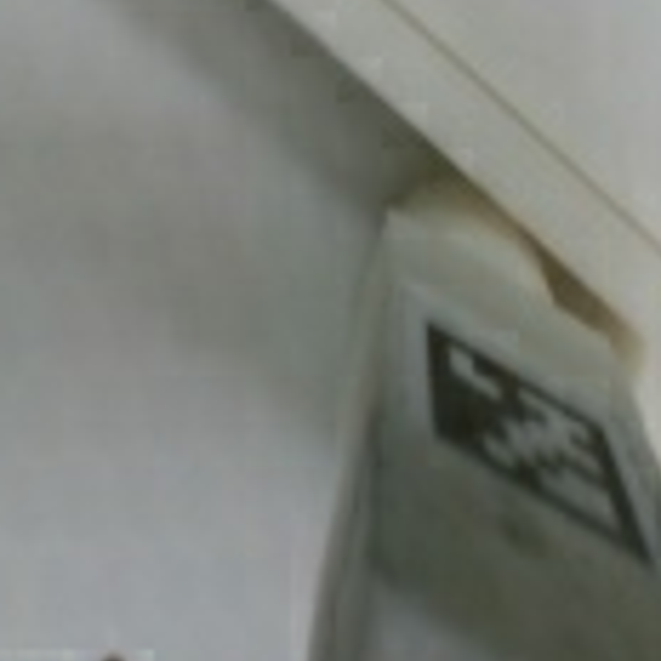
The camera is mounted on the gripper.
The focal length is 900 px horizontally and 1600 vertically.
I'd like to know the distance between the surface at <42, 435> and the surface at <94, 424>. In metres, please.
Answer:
0.01
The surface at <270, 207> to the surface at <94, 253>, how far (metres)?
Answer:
0.03
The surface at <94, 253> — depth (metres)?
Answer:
0.16
